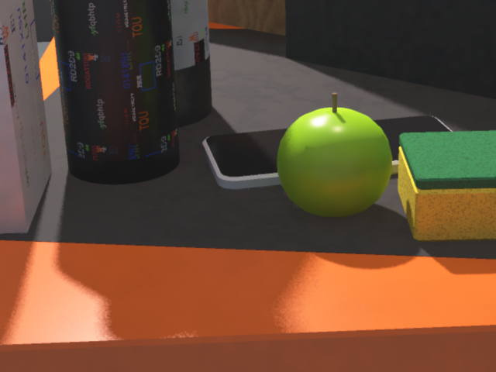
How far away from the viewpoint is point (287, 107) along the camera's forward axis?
0.70 meters

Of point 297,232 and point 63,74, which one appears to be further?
point 63,74

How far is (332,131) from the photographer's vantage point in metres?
0.50

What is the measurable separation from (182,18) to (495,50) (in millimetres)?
220

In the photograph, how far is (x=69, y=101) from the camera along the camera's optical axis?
57.4 centimetres

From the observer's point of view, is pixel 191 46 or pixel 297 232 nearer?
pixel 297 232

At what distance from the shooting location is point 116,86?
55.9 centimetres

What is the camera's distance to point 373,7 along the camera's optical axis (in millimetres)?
749

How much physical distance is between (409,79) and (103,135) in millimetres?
275

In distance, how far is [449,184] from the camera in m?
0.49

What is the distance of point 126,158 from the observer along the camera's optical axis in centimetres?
57.7

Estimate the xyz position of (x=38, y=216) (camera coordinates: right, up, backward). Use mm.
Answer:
(-114, -17, -544)

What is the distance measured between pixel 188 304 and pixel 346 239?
98mm

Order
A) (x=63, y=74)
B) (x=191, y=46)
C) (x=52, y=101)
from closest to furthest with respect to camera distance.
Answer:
1. (x=63, y=74)
2. (x=191, y=46)
3. (x=52, y=101)

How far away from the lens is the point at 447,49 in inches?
28.31

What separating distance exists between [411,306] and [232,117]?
276mm

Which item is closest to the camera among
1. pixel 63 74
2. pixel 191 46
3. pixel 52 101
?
pixel 63 74

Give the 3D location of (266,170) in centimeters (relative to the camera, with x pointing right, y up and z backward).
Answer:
(1.0, 0.9, -57.5)

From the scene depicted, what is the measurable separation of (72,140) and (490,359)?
0.907 ft

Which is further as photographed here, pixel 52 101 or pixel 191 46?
pixel 52 101

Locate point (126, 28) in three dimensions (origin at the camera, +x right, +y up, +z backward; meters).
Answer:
(-0.067, 0.087, -0.548)

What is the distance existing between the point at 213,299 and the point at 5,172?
0.14m

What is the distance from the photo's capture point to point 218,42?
0.87m
